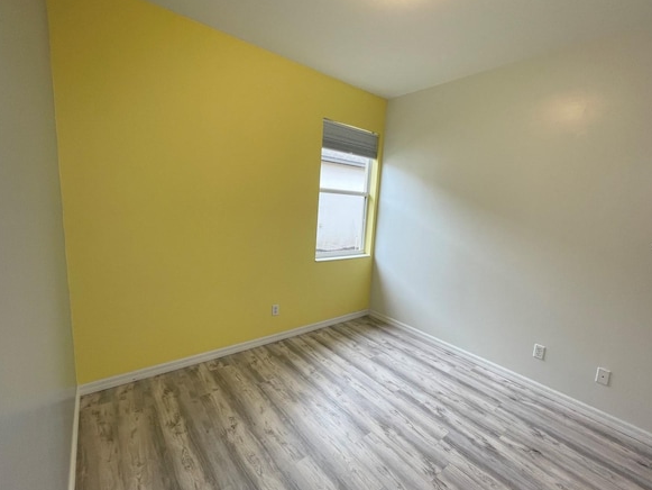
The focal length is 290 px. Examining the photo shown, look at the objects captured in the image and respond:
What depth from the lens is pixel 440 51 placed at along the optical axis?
7.19ft

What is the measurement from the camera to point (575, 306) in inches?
81.1

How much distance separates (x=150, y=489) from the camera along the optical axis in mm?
1363

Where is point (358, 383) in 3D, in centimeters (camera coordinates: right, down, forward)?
(26, 108, 224)

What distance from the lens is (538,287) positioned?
224 centimetres

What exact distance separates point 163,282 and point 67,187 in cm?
81

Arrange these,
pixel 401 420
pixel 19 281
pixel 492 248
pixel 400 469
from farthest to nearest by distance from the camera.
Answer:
pixel 492 248
pixel 401 420
pixel 400 469
pixel 19 281

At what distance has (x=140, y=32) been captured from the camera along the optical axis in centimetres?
189

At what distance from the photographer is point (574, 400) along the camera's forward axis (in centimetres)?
207

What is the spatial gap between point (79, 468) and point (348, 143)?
10.1 feet

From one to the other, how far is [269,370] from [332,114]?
2433mm

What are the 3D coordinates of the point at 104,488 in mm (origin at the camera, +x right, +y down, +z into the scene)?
(-1014, 1119, 1361)

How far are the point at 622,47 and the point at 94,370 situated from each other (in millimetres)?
4052

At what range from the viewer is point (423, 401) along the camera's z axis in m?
2.06

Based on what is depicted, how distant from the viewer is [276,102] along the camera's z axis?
250cm

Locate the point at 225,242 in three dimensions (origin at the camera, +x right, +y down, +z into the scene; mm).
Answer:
(-822, -22, 2402)

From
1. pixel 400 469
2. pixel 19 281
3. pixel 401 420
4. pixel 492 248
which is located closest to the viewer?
pixel 19 281

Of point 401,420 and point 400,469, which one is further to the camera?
point 401,420

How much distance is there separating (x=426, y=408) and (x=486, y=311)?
3.49ft

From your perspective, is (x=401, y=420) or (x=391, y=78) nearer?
(x=401, y=420)

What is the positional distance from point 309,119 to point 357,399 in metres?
2.40

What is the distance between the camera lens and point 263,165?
8.23 feet
